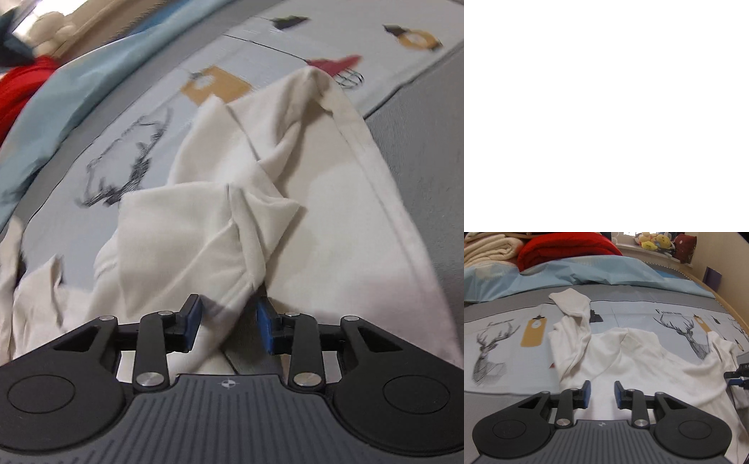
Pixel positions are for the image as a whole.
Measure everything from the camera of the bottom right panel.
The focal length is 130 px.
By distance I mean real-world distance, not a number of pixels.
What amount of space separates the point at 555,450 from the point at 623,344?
0.27 m

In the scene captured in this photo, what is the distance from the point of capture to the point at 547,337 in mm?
311

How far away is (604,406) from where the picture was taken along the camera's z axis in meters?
0.21

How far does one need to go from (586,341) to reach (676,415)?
252 millimetres

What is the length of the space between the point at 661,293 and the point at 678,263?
0.94m

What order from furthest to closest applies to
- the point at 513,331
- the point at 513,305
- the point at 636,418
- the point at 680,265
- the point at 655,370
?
the point at 680,265 → the point at 513,305 → the point at 513,331 → the point at 655,370 → the point at 636,418

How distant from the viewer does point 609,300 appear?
0.45m

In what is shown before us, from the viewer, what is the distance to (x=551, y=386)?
0.23 m

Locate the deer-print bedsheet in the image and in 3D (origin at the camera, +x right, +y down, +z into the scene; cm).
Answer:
(508, 348), at (-24.4, -1.0, 27.8)

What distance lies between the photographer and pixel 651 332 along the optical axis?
1.069 feet

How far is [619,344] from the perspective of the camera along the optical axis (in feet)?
0.96

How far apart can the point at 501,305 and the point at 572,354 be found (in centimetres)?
45.3

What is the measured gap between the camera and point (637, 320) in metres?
0.39

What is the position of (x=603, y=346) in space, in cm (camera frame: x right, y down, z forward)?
(0.0, -1.3, 29.1)

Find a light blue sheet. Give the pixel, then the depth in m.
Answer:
(588, 273), 0.517 m

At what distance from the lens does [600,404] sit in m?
0.21

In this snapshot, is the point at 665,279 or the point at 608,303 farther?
the point at 665,279

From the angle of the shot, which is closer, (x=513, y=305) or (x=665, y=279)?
(x=513, y=305)

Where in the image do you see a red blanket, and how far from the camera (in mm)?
(564, 248), 461 mm

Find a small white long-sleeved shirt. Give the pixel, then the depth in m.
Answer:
[633,364], 0.273 m

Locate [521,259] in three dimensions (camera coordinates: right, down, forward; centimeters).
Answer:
(-40.4, -45.9, 44.1)
